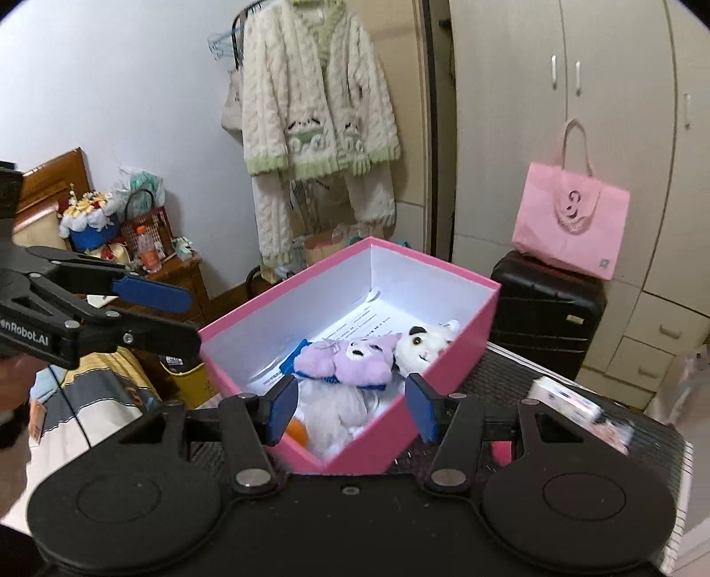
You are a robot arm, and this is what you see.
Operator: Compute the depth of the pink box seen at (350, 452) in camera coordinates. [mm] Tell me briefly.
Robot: Somewhere near 218 mm.
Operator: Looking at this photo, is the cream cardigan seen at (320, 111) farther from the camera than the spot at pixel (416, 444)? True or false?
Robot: True.
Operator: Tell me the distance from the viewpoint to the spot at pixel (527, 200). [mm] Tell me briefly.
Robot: It's about 805 mm away.
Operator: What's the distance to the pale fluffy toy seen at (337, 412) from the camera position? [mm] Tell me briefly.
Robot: That's 325 mm.
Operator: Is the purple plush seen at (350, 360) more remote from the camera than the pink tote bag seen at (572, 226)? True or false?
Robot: False.
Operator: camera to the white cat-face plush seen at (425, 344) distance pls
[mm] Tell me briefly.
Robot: The white cat-face plush seen at (425, 344) sits about 345 mm away.
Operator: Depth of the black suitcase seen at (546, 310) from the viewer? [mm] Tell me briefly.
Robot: 801 mm or so.
